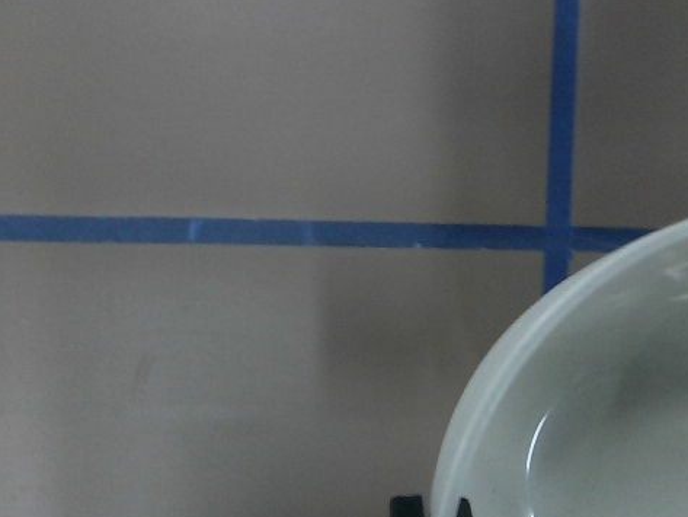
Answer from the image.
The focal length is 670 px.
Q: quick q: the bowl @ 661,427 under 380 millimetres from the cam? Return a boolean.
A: true
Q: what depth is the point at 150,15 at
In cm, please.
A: 25.7 centimetres
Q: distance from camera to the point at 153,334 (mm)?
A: 253 millimetres
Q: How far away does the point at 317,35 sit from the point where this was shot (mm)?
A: 259 millimetres
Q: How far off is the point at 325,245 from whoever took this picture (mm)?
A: 254 millimetres
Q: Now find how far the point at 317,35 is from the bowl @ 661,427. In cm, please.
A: 18.4 centimetres
